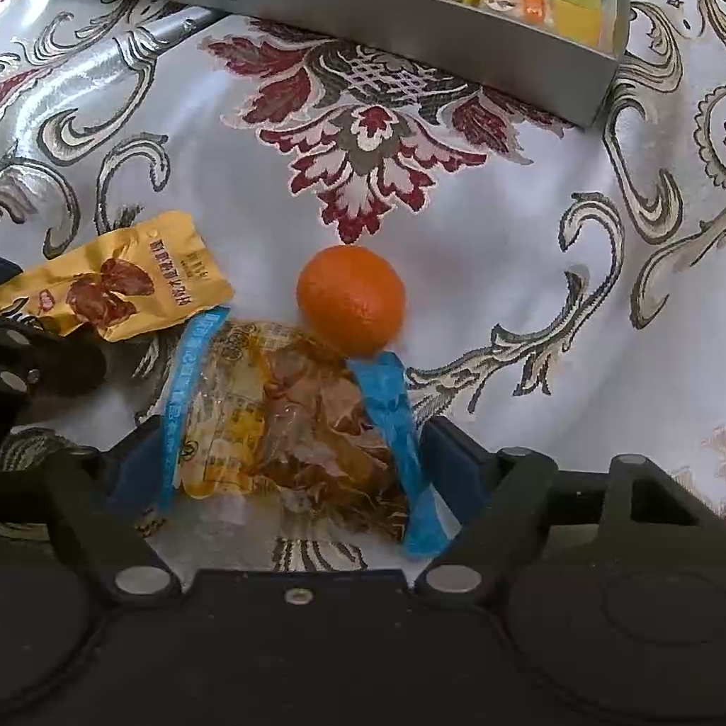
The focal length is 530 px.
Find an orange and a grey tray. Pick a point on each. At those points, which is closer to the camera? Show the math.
Orange: pixel (350, 299), depth ~ 16.9 cm
Grey tray: pixel (364, 2), depth ~ 20.2 cm
Depths: 16.9 < 20.2
Closer to the camera: orange
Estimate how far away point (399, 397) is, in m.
0.14
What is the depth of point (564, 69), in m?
0.18
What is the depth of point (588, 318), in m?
0.17
